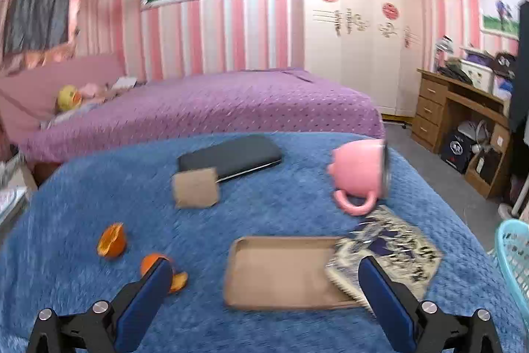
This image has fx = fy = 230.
If a pointer landed on the printed snack wrapper when it was meant for the cardboard tube, which direction would correct it, right or left?
Left.

If this photo were flipped left to right, would the cardboard tube appear to the left or right of the printed snack wrapper?
Right.

